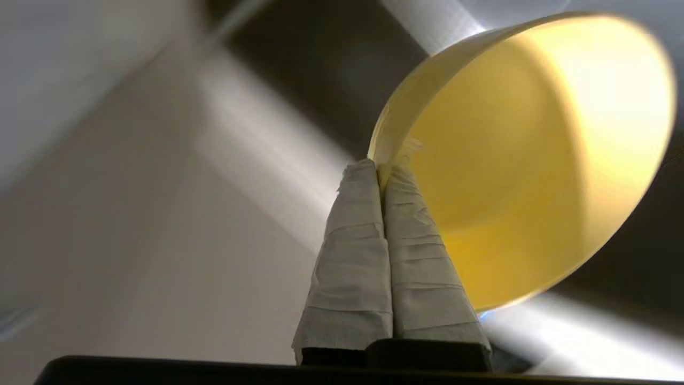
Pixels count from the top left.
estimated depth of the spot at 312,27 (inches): 15
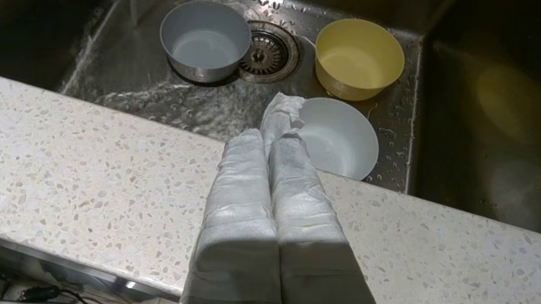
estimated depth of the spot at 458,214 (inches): 10
